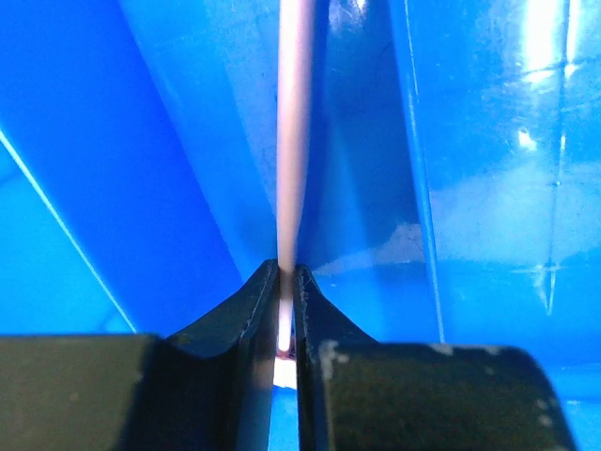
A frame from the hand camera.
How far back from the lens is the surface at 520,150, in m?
0.110 m.

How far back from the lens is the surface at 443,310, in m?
0.149 m.

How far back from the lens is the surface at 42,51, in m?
0.089 m.

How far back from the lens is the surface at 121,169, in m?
0.108 m.

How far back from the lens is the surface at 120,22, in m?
0.113 m.

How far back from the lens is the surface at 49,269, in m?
0.170 m.

